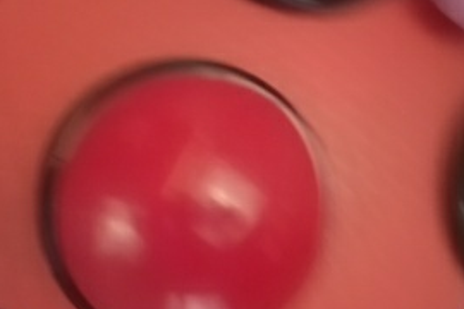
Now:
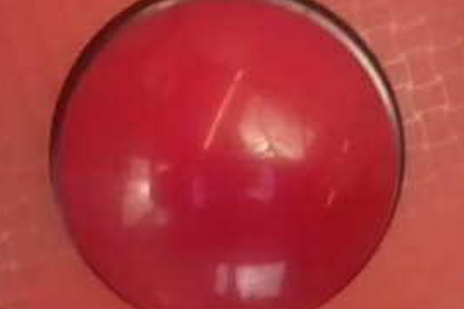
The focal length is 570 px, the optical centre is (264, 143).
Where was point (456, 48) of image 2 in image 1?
[376, 134]
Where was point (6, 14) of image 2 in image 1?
[8, 67]
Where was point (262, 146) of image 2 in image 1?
[221, 195]
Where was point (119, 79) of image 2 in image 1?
[111, 132]
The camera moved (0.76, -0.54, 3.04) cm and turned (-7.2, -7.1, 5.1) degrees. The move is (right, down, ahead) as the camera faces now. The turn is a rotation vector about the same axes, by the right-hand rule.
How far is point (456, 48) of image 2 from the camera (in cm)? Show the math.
Same point in image 1: (376, 134)
Lens distortion: small
With the camera's turn undone = (376, 134) rotated by (7.2, 7.1, -5.1) degrees = (449, 47)
Shift in x = 449 − 456 = -7 px, too small to triangulate
Depth ≈ 15.0 cm
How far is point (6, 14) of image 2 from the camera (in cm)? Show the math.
Same point in image 1: (8, 67)
Lens distortion: too large to triangulate
Depth ≈ 14.3 cm
